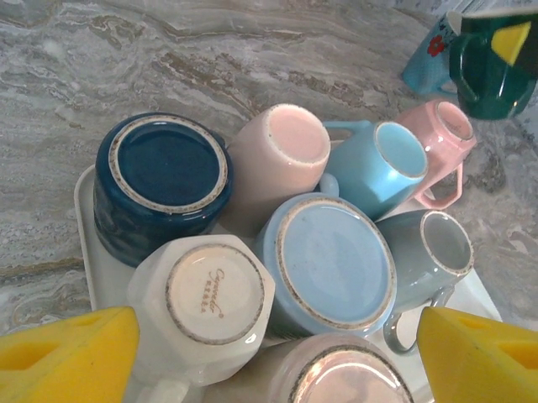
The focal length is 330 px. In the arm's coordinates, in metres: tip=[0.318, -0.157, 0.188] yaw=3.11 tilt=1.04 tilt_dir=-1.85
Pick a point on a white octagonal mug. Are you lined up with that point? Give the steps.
White octagonal mug: at (205, 293)
Where the gripper would land if it went straight down: (223, 350)
Offset right in the picture ~ -0.011 m
Offset up in the picture ~ 0.024 m
Picture right, in the arm's axes = (cos(yaw), sin(yaw)) = (cos(3.11), sin(3.11)) = (-1.000, 0.032)
Picture up, in the arm's axes = (-sin(yaw), cos(yaw)) = (-0.032, -1.000)
Move = offset right * picture right + offset up * picture up = -0.011 * (-1.000, 0.032) + 0.024 * (-0.032, -1.000) = (0.010, -0.024) m
New position = tip + move = (0.318, -0.157) + (0.010, -0.024) = (0.328, -0.181) m
Length of the move = sqrt(0.010**2 + (-0.024)**2) = 0.026 m
Lined up (within 0.02 m)? 0.026 >= 0.02, so no
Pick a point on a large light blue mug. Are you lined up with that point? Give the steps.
Large light blue mug: at (336, 259)
Where the gripper would land if it went straight down: (223, 350)
Offset right in the picture ~ 0.079 m
Offset up in the picture ~ 0.063 m
Picture right, in the arm's axes = (cos(yaw), sin(yaw)) = (cos(3.11), sin(3.11)) = (-1.000, 0.032)
Picture up, in the arm's axes = (-sin(yaw), cos(yaw)) = (-0.032, -1.000)
Move = offset right * picture right + offset up * picture up = 0.079 * (-1.000, 0.032) + 0.063 * (-0.032, -1.000) = (-0.081, -0.060) m
New position = tip + move = (0.318, -0.157) + (-0.081, -0.060) = (0.237, -0.217) m
Length of the move = sqrt((-0.081)**2 + (-0.060)**2) = 0.101 m
Lined up (within 0.02 m)? 0.101 >= 0.02, so no
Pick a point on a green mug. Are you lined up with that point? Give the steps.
Green mug: at (491, 71)
Where the gripper would land if it went straight down: (223, 350)
Offset right in the picture ~ 0.263 m
Offset up in the picture ~ 0.284 m
Picture right, in the arm's axes = (cos(yaw), sin(yaw)) = (cos(3.11), sin(3.11)) = (-1.000, 0.032)
Picture up, in the arm's axes = (-sin(yaw), cos(yaw)) = (-0.032, -1.000)
Move = offset right * picture right + offset up * picture up = 0.263 * (-1.000, 0.032) + 0.284 * (-0.032, -1.000) = (-0.272, -0.276) m
New position = tip + move = (0.318, -0.157) + (-0.272, -0.276) = (0.046, -0.433) m
Length of the move = sqrt((-0.272)**2 + (-0.276)**2) = 0.388 m
Lined up (within 0.02 m)? 0.388 >= 0.02, so no
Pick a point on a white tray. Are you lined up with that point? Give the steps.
White tray: at (84, 219)
Where the gripper would land if it went straight down: (223, 350)
Offset right in the picture ~ -0.088 m
Offset up in the picture ~ 0.096 m
Picture right, in the arm's axes = (cos(yaw), sin(yaw)) = (cos(3.11), sin(3.11)) = (-1.000, 0.032)
Picture up, in the arm's axes = (-sin(yaw), cos(yaw)) = (-0.032, -1.000)
Move = offset right * picture right + offset up * picture up = -0.088 * (-1.000, 0.032) + 0.096 * (-0.032, -1.000) = (0.085, -0.099) m
New position = tip + move = (0.318, -0.157) + (0.085, -0.099) = (0.403, -0.256) m
Length of the move = sqrt(0.085**2 + (-0.099)**2) = 0.130 m
Lined up (within 0.02 m)? 0.130 >= 0.02, so no
